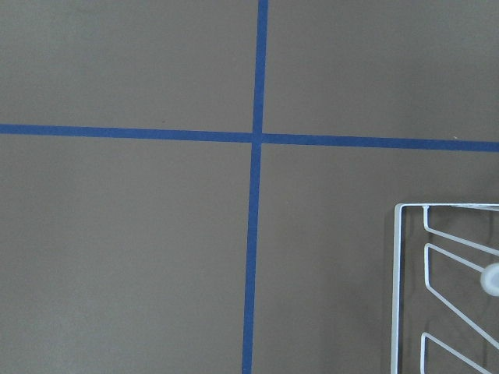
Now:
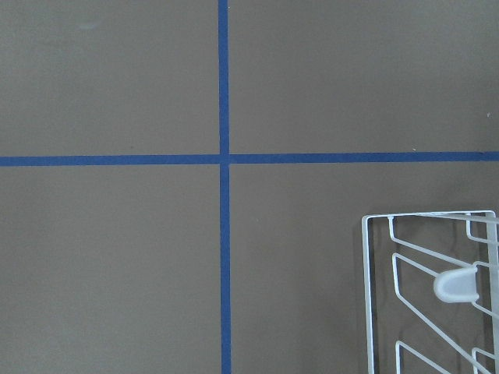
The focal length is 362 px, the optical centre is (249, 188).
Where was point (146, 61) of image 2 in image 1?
[182, 33]
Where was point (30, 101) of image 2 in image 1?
[63, 69]
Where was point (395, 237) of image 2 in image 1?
[429, 227]
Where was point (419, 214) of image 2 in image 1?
[455, 205]
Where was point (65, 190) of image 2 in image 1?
[95, 161]
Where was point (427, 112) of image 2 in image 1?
[471, 99]
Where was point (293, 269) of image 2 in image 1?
[321, 253]
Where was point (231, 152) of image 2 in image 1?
[264, 131]
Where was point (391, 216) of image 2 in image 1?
[426, 205]
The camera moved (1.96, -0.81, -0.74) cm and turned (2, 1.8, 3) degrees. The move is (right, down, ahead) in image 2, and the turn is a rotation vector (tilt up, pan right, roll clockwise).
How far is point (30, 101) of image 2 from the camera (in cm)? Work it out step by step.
Match in image 1: (63, 69)
Lens distortion: small
Without the rotation = (63, 69) rotated by (-2, -1.8, -3) degrees = (45, 91)
Disparity in x = 45 − 30 = 15 px
Pixels from centre = 45 − 249 = -204 px
Depth = (focal length × move right − pixels from centre × move ahead) / disparity = (362 × 1.96 − (-204) × (-0.74)) / 15 = (709.52 − 150.96) / 15 = 558.56 / 15 = 37.2 cm
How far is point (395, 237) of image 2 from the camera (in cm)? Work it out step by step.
Match in image 1: (429, 227)
Lens distortion: small
Without the rotation = (429, 227) rotated by (-2, -1.8, -3) degrees = (418, 230)
Disparity in x = 418 − 395 = 23 px
Pixels from centre = 418 − 249 = 169 px
Depth = (focal length × move right − pixels from centre × move ahead) / disparity = (362 × 1.96 − 169 × (-0.74)) / 23 = (709.52 − (-125.06)) / 23 = 834.58 / 23 = 36.3 cm
